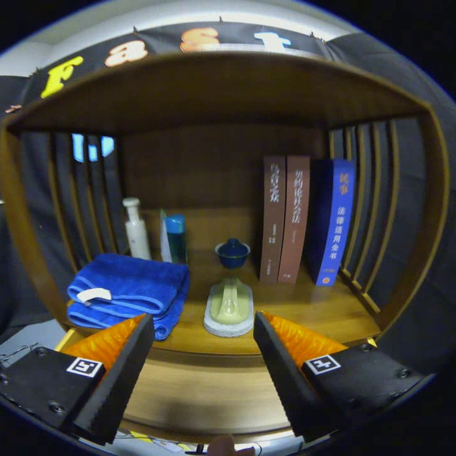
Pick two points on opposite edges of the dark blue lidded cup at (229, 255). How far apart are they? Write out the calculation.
Actual size ≈ 7.2 cm
Endpoints: (219, 262), (247, 246)
Size in the image = √((247 - 219)² + (262 - 246)²) = 32 px
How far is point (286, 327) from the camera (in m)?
0.111
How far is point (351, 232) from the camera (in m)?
0.336
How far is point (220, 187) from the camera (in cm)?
47.8
